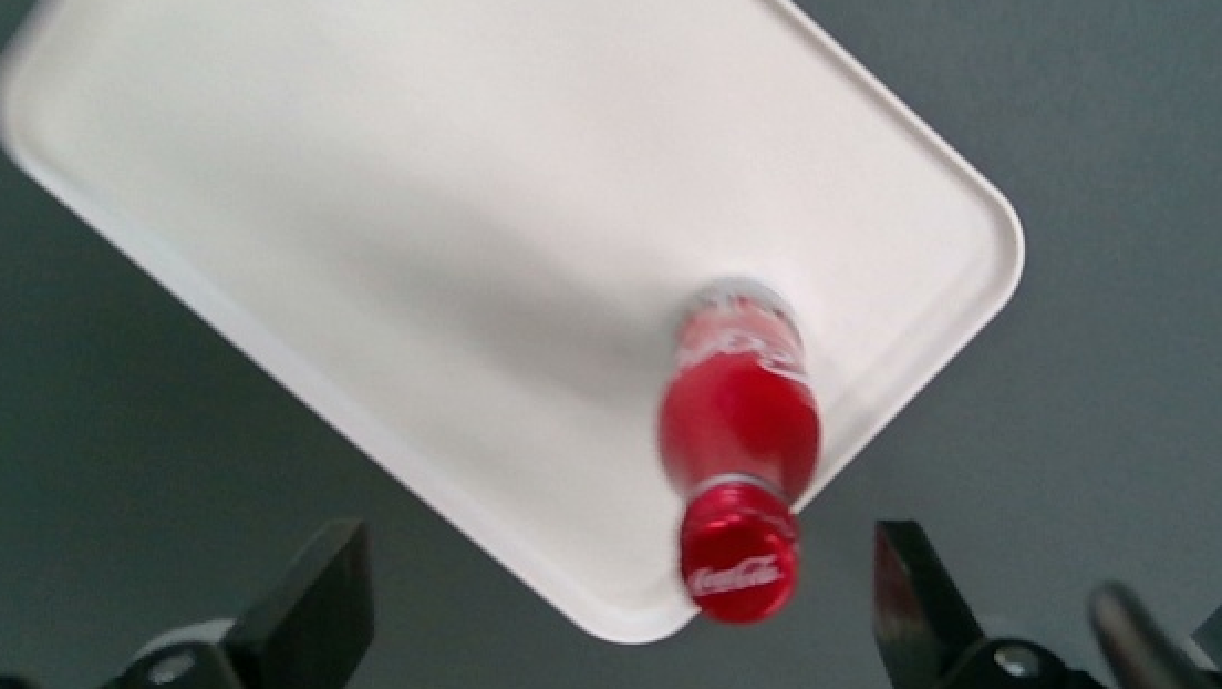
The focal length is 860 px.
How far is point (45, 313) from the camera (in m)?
0.379
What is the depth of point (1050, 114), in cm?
33.1
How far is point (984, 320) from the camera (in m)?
0.346
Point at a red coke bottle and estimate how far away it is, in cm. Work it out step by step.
Location: (738, 424)
Endpoints: (660, 450), (817, 450)
Size in the image = 817 − 660 = 157 px
Actual size ≈ 4.6 cm
Depth = focal length × actual size / size in the image = 860 × 4.6 / 157 = 25.2 cm
